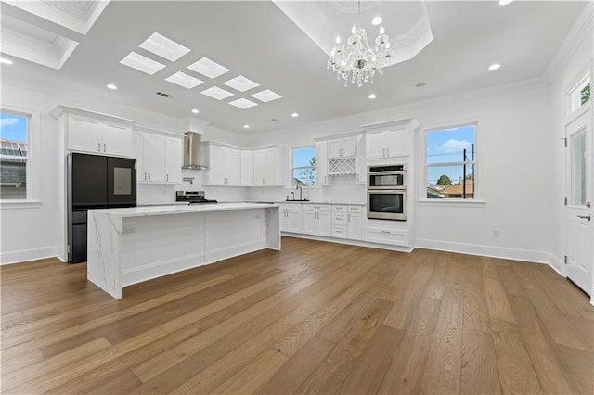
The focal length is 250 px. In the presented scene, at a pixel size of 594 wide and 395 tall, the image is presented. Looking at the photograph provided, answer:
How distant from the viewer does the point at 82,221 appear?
13.3ft

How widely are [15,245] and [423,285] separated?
6.15 meters

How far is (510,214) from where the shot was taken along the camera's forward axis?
4.33 metres

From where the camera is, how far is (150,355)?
1.69 meters

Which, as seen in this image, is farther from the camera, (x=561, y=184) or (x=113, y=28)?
(x=561, y=184)

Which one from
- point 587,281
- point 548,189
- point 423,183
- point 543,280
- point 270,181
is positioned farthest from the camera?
point 270,181

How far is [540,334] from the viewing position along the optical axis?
1.98 m

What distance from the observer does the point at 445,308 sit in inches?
96.1

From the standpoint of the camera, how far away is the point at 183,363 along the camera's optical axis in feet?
5.31

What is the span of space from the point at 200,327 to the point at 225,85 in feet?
12.9

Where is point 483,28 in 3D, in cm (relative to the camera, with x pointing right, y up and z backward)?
(215, 196, -286)

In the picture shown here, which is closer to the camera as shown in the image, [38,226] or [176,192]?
[38,226]

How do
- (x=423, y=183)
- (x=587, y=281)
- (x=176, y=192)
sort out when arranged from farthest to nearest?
(x=176, y=192)
(x=423, y=183)
(x=587, y=281)

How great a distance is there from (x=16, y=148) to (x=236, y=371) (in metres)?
5.30

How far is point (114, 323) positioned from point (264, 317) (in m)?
1.26

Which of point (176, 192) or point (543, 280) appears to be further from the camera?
point (176, 192)

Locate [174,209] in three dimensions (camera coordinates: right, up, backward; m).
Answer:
(-1.63, -0.15, -3.28)

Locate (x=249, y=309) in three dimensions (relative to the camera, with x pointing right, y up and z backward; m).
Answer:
(-0.46, -1.07, -2.38)

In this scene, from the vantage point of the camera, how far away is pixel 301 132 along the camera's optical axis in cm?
705

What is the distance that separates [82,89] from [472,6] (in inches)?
238

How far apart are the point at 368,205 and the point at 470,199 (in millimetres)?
1859

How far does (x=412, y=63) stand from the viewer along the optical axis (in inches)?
142

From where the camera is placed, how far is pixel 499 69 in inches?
148
